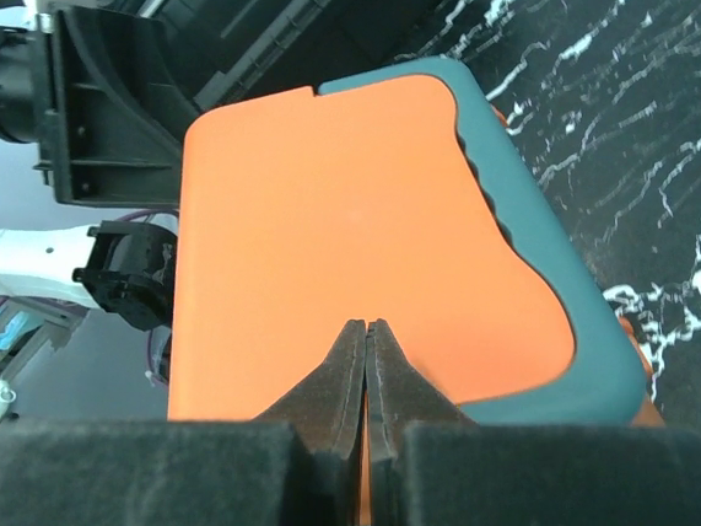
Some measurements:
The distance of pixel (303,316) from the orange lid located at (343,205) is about 2.1 inches.
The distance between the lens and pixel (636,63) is 15.4 inches.
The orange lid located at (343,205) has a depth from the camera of 8.6 inches.
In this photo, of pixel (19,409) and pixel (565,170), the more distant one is pixel (19,409).
